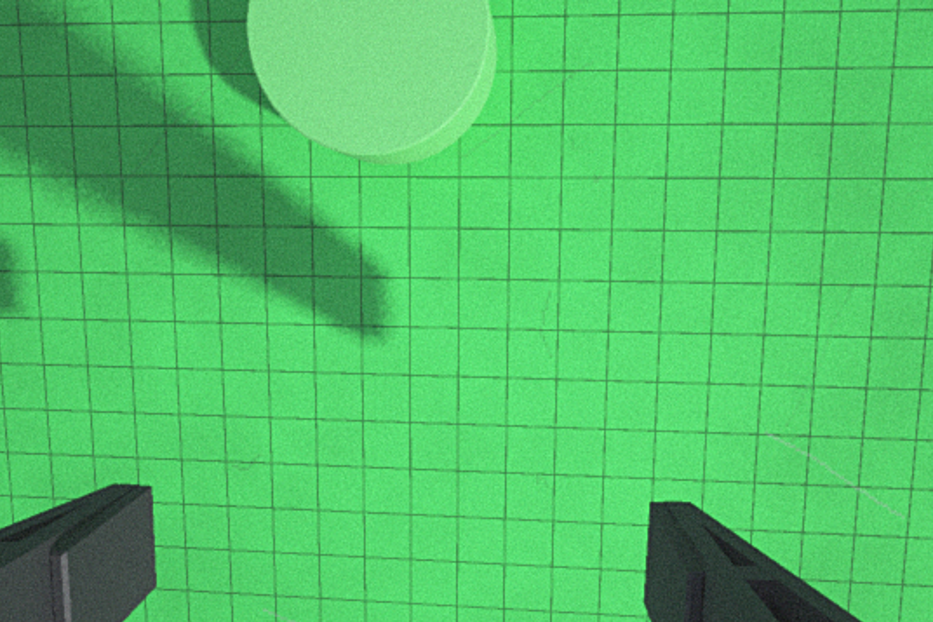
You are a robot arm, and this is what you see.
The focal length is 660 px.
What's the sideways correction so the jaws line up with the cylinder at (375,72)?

left 0.009 m

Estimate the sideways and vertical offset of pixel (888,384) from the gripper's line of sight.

right 0.107 m and up 0.014 m

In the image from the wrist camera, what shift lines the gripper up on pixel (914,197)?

right 0.110 m and up 0.057 m

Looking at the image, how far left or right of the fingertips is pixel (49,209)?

left 0.097 m

